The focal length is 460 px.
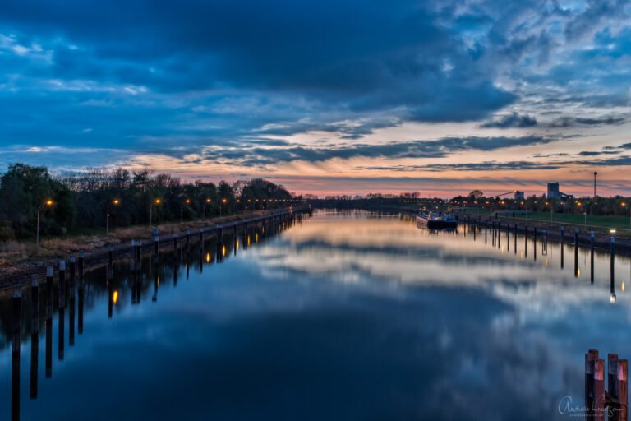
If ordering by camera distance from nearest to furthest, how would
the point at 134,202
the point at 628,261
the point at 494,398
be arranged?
1. the point at 494,398
2. the point at 628,261
3. the point at 134,202

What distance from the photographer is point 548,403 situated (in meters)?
12.7

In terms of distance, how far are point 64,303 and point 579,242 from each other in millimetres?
51228

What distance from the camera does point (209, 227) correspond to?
68812 millimetres

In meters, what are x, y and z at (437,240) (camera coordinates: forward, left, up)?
(62.66, -16.76, -4.12)

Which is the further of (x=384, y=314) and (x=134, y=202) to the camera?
(x=134, y=202)

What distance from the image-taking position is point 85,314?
21.2m

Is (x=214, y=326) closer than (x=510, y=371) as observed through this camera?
No

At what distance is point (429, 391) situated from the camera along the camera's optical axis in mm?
13461

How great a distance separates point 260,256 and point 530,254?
2650 cm

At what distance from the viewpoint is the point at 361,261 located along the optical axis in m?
41.2

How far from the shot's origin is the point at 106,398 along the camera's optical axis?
42.7ft

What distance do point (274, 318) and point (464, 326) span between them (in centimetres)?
866

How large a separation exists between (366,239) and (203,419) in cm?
5366

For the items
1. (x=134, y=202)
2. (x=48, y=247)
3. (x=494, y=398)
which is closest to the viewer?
(x=494, y=398)

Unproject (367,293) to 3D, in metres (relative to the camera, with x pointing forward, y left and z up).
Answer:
(27.16, -3.11, -4.92)

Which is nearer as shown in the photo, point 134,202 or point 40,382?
point 40,382

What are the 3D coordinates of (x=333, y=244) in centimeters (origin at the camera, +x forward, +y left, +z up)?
(5738, -233, -429)

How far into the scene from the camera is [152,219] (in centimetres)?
7188

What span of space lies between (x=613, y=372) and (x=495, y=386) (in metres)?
3.94

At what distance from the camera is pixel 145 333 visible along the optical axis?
1897cm

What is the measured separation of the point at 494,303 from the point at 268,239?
137 ft

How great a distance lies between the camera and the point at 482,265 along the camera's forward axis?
127 ft
